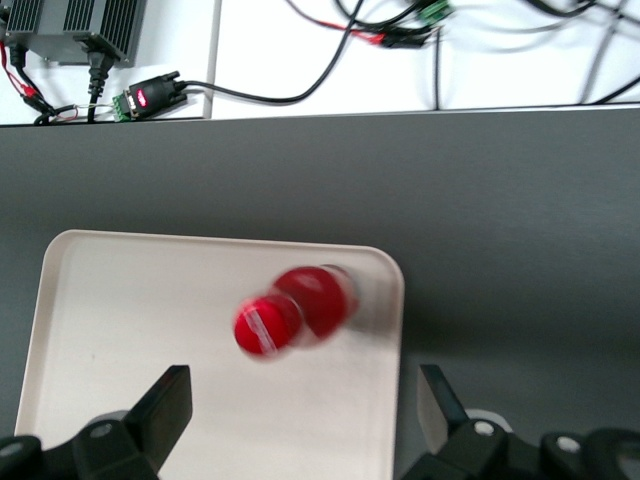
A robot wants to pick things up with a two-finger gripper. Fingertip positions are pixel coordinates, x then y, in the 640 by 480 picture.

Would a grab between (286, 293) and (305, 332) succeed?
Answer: No

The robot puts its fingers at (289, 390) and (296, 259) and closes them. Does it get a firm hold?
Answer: Yes

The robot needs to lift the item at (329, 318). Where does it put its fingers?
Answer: [[273, 274], [318, 352]]

